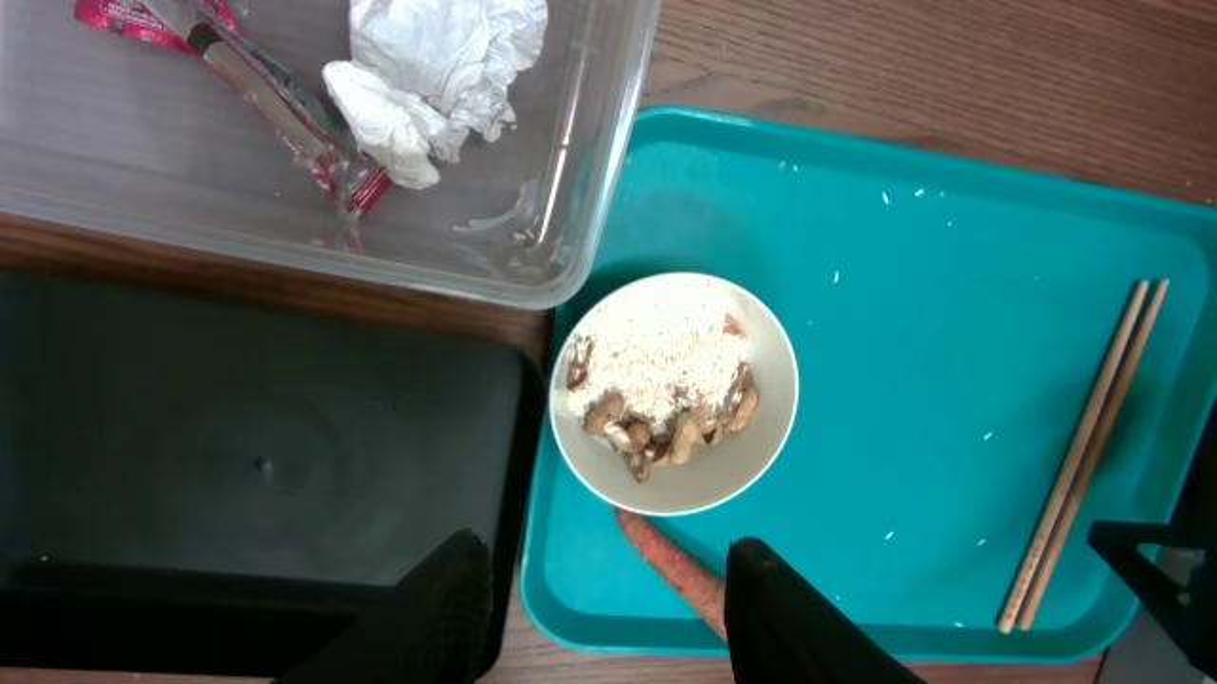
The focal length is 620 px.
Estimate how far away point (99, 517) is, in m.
0.307
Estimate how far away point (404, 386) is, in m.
0.314
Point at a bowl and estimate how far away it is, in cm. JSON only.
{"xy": [687, 487], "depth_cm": 31.5}
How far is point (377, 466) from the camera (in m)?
0.321
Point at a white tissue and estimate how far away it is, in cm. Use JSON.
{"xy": [442, 50], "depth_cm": 25.1}
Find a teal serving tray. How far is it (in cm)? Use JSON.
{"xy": [944, 268], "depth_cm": 34.7}
